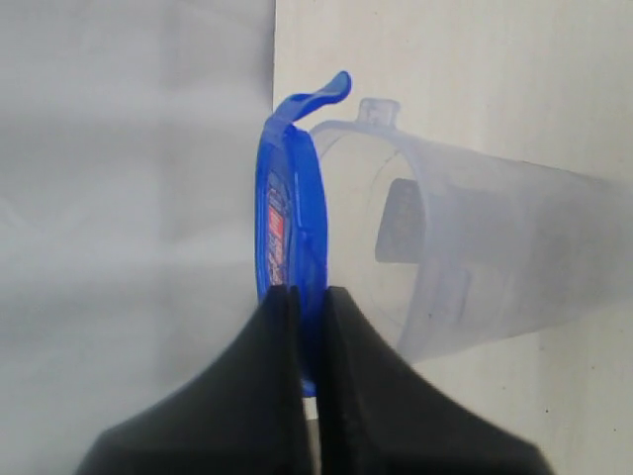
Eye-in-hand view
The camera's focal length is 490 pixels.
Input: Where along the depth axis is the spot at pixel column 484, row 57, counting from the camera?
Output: That's 30.1 centimetres.
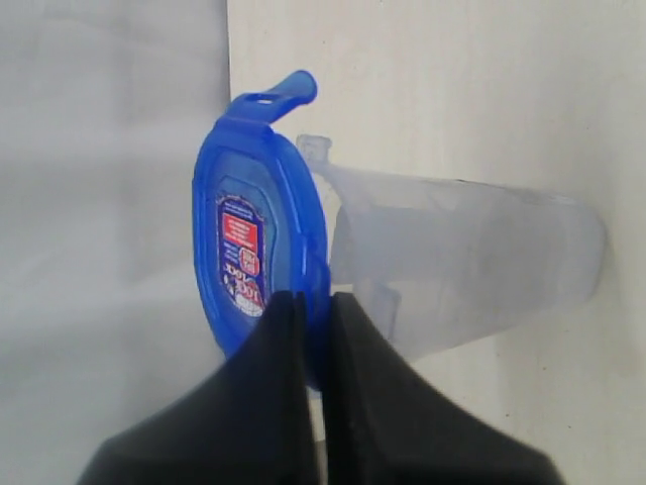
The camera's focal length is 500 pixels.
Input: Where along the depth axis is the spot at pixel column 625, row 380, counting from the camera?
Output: That's 23.5 centimetres.
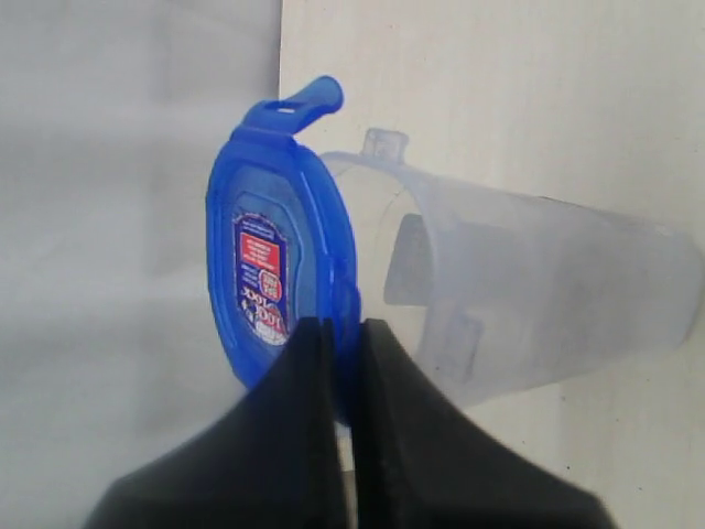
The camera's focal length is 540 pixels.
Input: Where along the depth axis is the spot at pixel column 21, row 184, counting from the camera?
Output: That's 39.8 centimetres.
